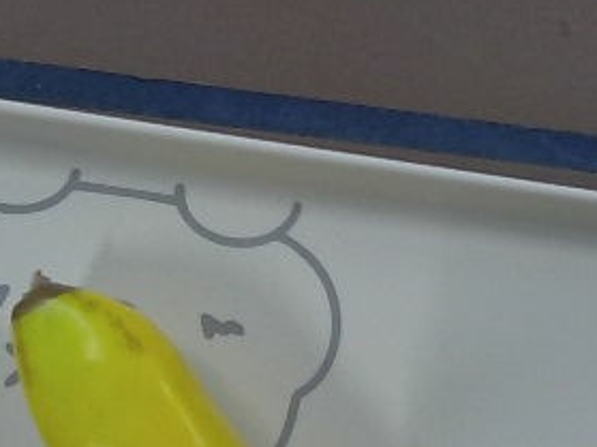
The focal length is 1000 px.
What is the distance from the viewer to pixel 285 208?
0.802ft

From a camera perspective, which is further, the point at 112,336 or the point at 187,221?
the point at 187,221

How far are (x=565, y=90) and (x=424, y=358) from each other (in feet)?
0.256

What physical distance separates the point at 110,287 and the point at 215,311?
26 millimetres

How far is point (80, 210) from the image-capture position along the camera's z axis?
241 mm

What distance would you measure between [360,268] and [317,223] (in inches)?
0.60

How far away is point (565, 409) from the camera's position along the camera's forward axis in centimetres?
24.2

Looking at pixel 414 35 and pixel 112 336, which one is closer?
pixel 112 336

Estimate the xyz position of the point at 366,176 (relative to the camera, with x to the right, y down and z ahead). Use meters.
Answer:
(0.017, -0.012, 0.243)

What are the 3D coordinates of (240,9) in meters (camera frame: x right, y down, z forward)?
(-0.015, -0.054, 0.252)

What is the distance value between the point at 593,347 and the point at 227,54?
0.116 meters

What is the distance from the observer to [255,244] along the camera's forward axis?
24.3 cm

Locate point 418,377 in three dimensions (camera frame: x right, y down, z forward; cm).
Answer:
(2.9, 3.7, 24.1)

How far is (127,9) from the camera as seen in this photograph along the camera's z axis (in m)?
0.250

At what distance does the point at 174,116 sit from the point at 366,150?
4.9 cm

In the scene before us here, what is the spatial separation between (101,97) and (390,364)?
0.097 metres

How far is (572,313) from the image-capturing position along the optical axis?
0.805 feet

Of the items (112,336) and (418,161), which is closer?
(112,336)

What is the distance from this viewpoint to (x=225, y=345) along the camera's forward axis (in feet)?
0.784

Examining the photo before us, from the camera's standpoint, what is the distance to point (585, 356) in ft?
0.801

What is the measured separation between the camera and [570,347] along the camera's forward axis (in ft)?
0.801
